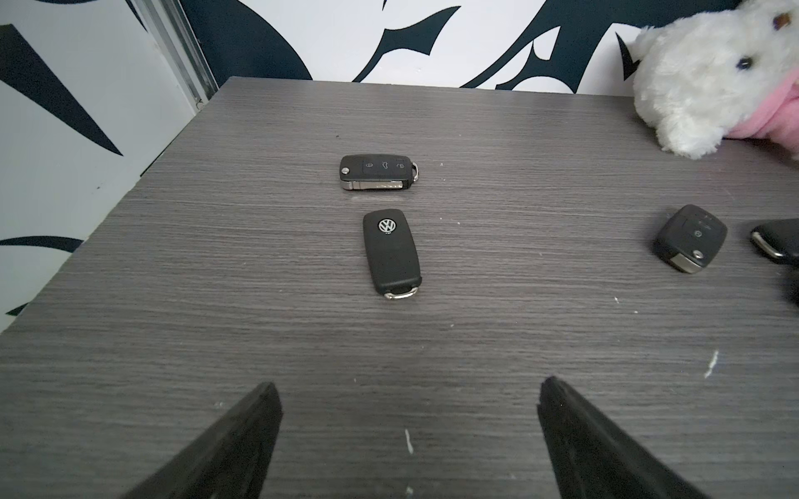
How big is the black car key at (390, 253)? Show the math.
Real span ≈ 6.6 cm
Opposite edges: (381, 210), (401, 297)
Span in the image = √((401 − 381)² + (297 − 210)²) = 89 px
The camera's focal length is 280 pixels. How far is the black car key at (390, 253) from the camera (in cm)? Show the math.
Depth = focal length × real span / span in the image = 280 × 6.6 / 89 = 20.8 cm
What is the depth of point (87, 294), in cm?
18.5
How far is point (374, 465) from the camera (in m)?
0.134
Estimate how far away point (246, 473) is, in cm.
8.1
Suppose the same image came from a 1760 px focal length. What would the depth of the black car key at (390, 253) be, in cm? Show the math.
Depth = focal length × real span / span in the image = 1760 × 6.6 / 89 = 130.5 cm
